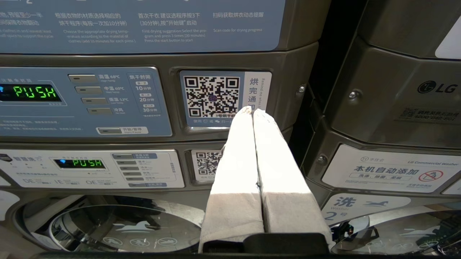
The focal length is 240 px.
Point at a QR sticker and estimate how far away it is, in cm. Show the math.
Position in the image: (211, 91)
Endpoints: (186, 96), (238, 97)
Apparent size = √((238 − 186)² + (97 − 96)²) = 52 px
Physical size ≈ 6.0 cm
Depth = focal length × physical size ÷ apparent size = 240 × 6.0 ÷ 52 = 27.7 cm
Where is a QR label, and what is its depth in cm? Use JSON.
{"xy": [205, 157], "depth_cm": 35.6}
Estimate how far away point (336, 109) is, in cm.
32.7
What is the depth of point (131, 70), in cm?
23.7
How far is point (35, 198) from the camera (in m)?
0.43
